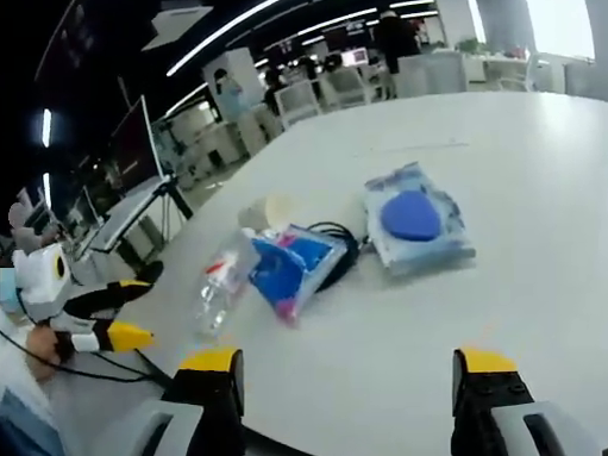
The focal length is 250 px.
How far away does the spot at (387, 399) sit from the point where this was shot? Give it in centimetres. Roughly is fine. 17
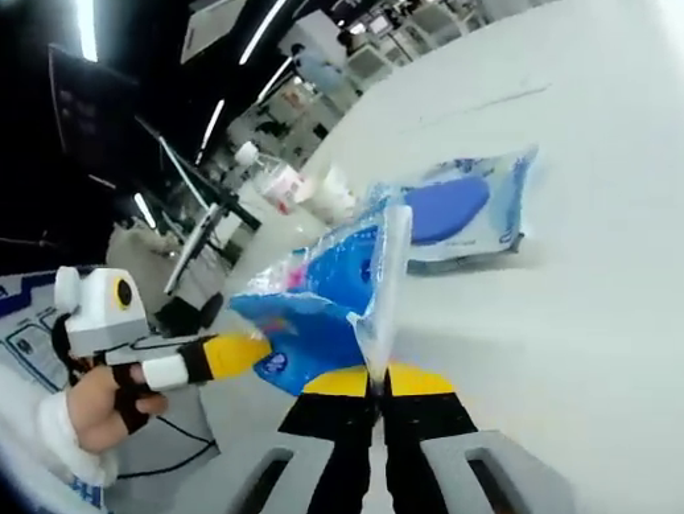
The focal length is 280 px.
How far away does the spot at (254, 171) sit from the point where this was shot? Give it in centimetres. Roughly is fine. 36
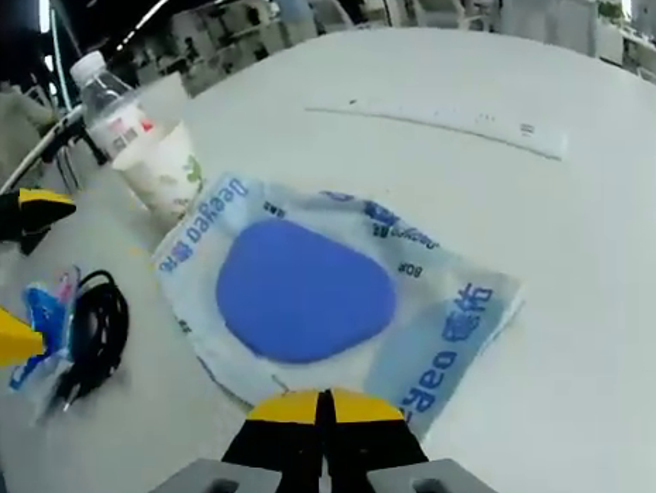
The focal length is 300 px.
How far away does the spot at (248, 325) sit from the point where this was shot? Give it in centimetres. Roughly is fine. 14
